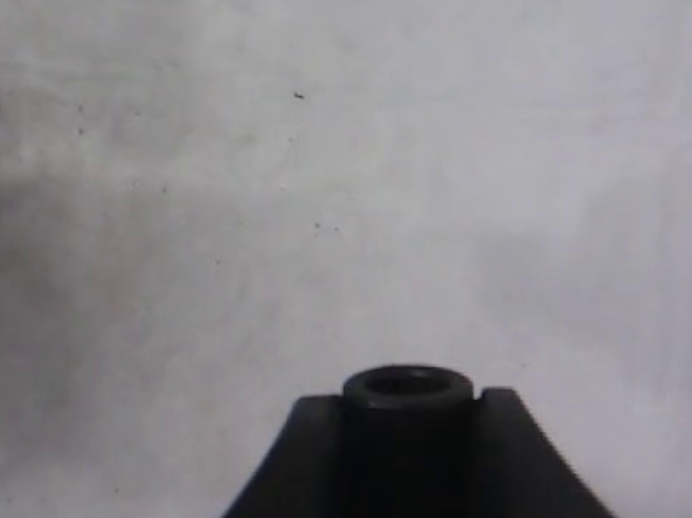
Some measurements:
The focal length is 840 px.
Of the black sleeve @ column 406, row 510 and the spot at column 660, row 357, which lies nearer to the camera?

the black sleeve @ column 406, row 510

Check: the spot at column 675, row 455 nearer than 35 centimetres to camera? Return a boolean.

true

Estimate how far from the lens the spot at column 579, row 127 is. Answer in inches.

8.8 inches

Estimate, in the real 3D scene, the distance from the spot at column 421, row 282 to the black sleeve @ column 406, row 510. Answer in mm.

131 millimetres

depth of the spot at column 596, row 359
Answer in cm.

22.1 centimetres

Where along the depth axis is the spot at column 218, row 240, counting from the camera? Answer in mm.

246 millimetres

